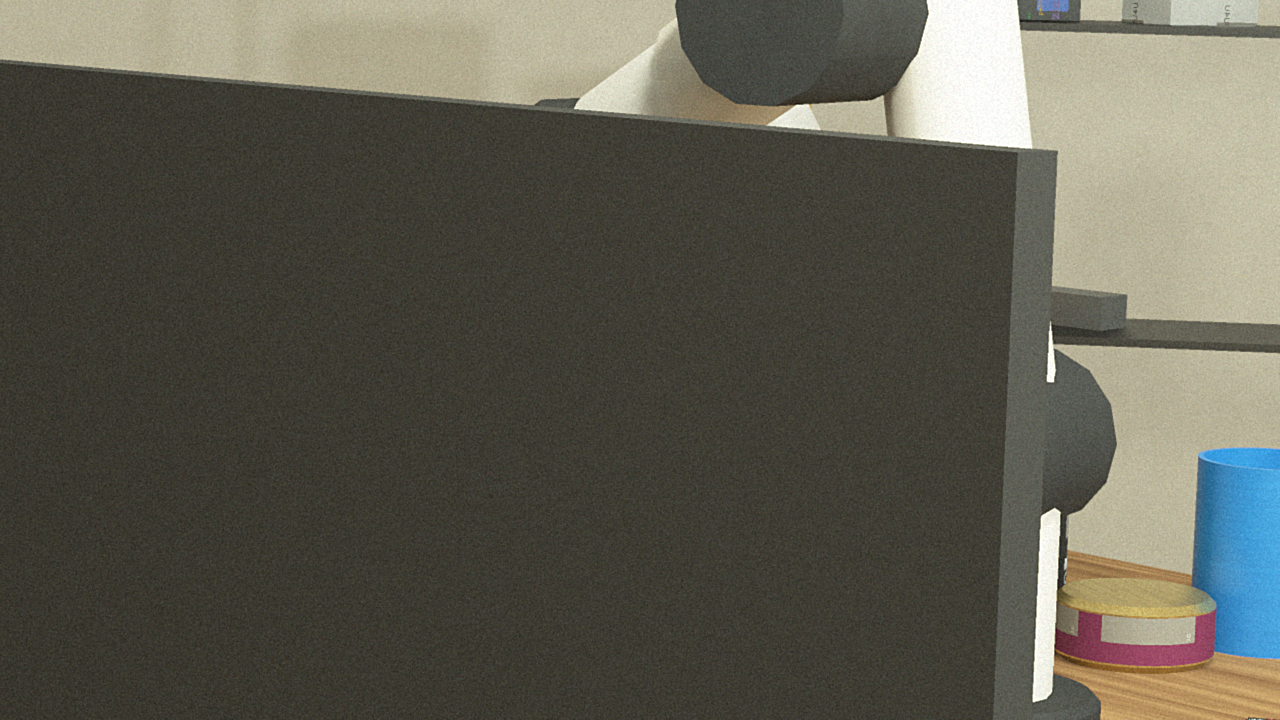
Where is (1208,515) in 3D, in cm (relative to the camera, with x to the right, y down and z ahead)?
(30.5, 8.3, 171.7)

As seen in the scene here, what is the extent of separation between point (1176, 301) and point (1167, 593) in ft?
10.128

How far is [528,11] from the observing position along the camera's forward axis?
4768 mm

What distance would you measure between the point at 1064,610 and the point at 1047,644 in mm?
236

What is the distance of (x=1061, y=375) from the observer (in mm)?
1448

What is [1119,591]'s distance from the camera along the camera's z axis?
66.76 inches

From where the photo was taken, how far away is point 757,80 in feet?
4.501

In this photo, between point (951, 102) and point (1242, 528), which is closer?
point (951, 102)

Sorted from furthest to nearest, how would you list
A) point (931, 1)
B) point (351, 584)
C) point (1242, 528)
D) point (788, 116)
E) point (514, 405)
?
point (788, 116) → point (1242, 528) → point (931, 1) → point (351, 584) → point (514, 405)

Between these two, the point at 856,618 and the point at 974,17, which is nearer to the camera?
the point at 856,618

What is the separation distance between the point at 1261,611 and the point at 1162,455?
10.145 feet

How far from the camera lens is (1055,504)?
4.705 ft

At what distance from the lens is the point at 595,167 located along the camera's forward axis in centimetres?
114.6

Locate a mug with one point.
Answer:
(1240,547)

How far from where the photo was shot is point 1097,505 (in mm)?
4781

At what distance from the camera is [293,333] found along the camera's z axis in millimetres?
1280

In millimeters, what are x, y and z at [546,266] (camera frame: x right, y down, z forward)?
(-34, -34, 1169)

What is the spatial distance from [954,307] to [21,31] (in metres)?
3.985
